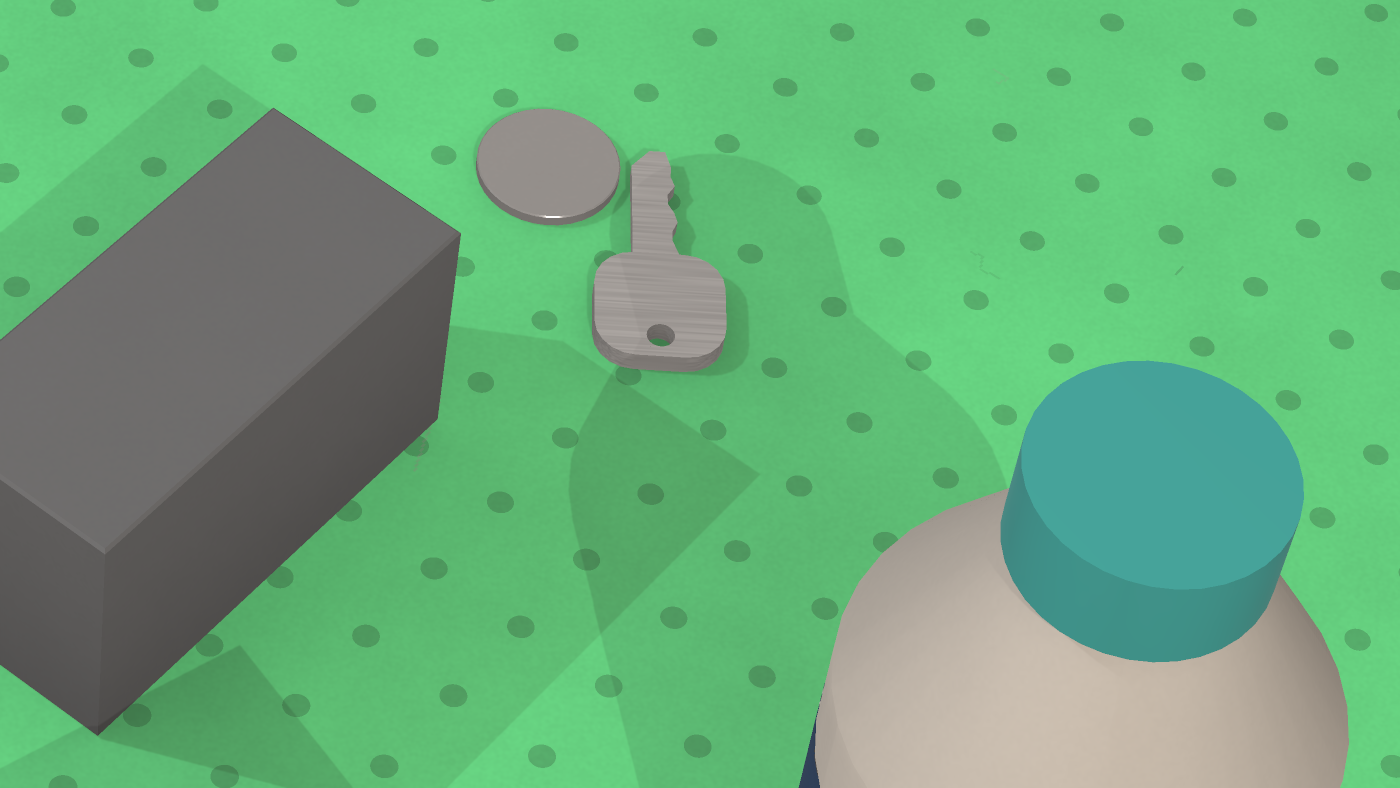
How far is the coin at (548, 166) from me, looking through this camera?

approximately 702 mm

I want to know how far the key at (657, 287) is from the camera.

approximately 689 mm

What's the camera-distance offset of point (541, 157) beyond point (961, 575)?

approximately 177 mm

